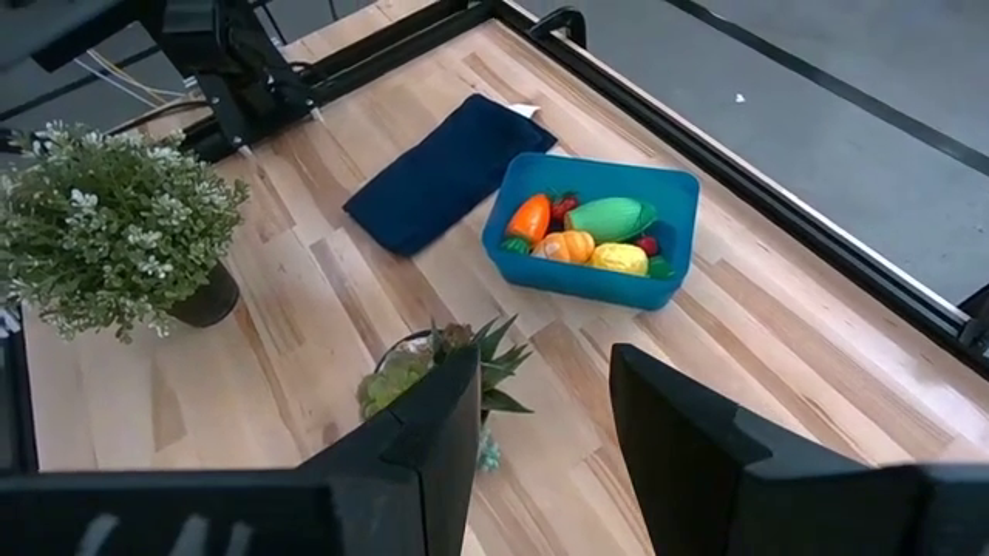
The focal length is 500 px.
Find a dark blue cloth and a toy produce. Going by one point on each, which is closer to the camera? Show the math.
Dark blue cloth: at (441, 178), depth: about 59.2 cm
Toy produce: at (564, 246), depth: about 46.8 cm
Depths: 46.8 < 59.2
Closer to the camera: toy produce
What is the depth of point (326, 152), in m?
0.660
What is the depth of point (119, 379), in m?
0.515
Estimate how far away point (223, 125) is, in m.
0.669
